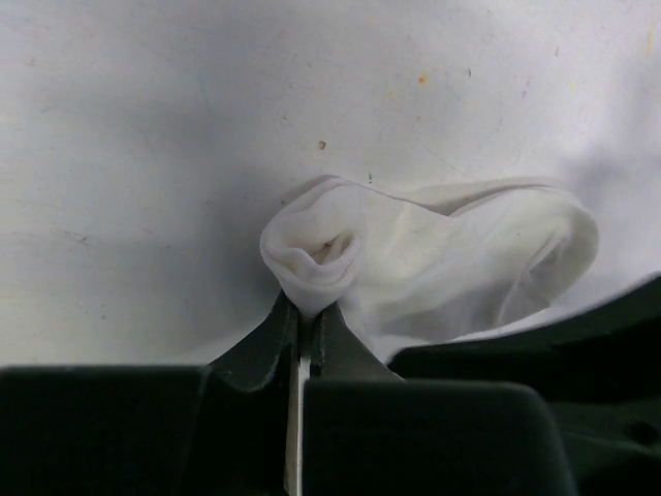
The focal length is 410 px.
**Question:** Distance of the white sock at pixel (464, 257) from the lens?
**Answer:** Depth: 20.0 cm.

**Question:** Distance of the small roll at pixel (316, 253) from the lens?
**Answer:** Depth: 14.6 cm.

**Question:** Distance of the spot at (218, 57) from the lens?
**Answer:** Depth: 10.5 cm.

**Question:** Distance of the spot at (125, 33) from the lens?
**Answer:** Depth: 9.3 cm.

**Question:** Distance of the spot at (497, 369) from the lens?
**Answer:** Depth: 17.2 cm.

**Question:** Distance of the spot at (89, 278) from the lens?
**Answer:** Depth: 11.6 cm.

